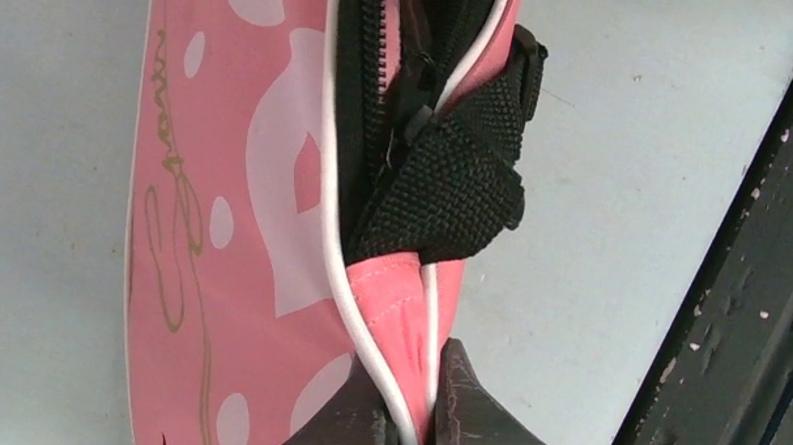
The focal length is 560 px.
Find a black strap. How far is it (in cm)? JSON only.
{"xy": [446, 202], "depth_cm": 9.5}
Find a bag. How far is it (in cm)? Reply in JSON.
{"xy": [325, 180], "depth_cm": 9.5}
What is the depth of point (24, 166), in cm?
28.6
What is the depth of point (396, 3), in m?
0.10
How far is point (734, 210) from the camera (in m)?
0.28
